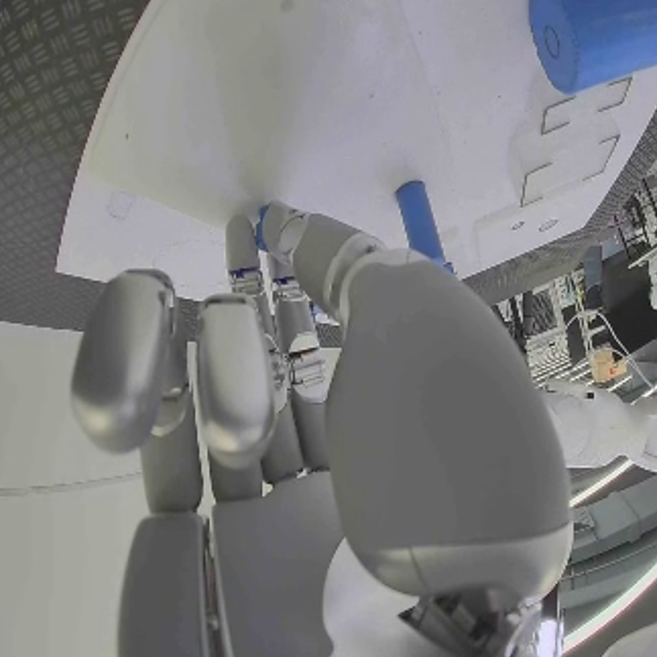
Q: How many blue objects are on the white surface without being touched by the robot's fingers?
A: There are two.
Q: distance camera the spot at column 417, row 218
A: About 0.124 m.
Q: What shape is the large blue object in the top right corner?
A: A cylinder
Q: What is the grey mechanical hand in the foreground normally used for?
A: It is used for grasping and handling objects.
